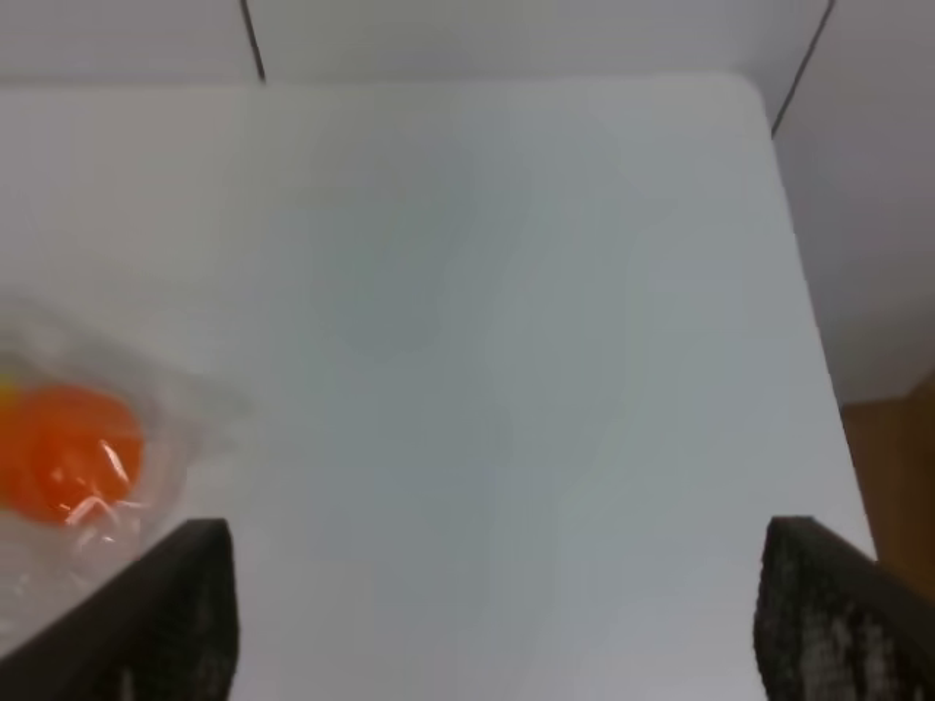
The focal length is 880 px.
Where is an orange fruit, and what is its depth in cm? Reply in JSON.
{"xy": [66, 454], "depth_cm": 49.9}
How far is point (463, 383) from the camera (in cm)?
55.2
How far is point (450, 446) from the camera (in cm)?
53.2
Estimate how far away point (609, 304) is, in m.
0.582
